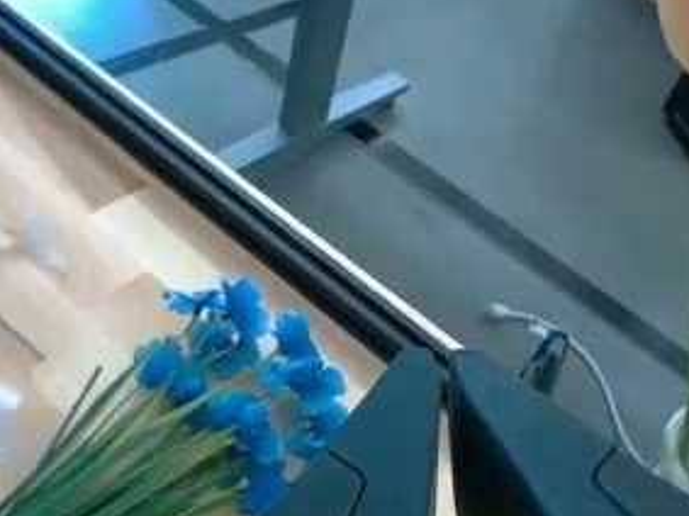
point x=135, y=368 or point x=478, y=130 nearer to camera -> Point x=135, y=368 sits closer.
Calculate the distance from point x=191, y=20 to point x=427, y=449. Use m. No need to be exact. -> I get 2.2 meters.
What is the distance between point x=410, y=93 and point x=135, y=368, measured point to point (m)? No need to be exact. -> Around 1.8 meters, point to point.
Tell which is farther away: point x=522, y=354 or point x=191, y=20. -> Point x=191, y=20, by depth.
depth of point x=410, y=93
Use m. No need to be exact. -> Its depth is about 2.1 meters.
